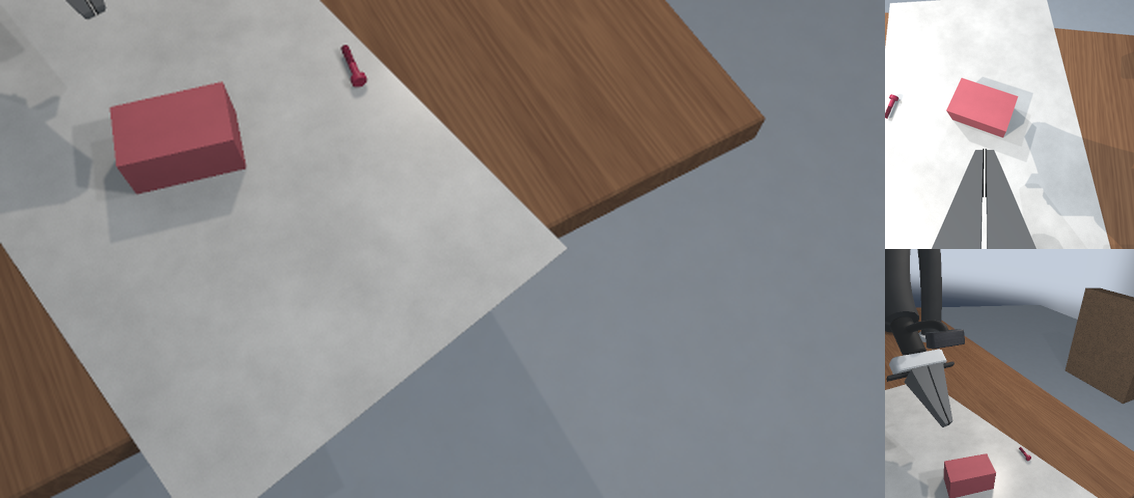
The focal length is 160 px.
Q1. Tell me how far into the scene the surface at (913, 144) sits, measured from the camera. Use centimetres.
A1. 20.1 cm.

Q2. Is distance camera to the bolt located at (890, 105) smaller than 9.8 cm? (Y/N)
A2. N.

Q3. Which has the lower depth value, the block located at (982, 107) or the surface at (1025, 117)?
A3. The block located at (982, 107).

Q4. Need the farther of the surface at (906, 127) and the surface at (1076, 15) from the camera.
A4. The surface at (1076, 15).

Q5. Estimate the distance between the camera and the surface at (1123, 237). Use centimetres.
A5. 21.1 cm.

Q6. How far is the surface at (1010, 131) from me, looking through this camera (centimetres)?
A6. 22.6 cm.

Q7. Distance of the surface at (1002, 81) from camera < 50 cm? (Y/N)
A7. Y.

